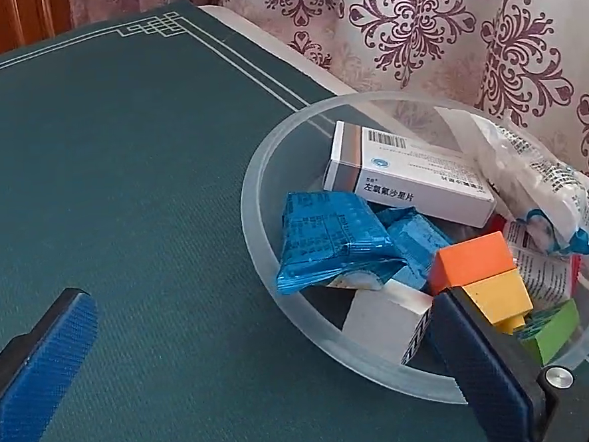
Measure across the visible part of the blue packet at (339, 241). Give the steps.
Real size ≈ 4.4 cm
Edges: (283, 243), (391, 240)
Apparent size = √((391 − 283)² + (243 − 240)²) = 108 px
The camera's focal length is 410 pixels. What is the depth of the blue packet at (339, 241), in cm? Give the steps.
Depth = focal length × real size / apparent size = 410 × 4.4 / 108 = 16.7 cm
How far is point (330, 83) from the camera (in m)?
0.373
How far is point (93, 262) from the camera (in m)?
0.211
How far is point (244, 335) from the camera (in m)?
0.185
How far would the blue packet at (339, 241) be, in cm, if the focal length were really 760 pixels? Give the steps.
Depth = focal length × real size / apparent size = 760 × 4.4 / 108 = 31.0 cm
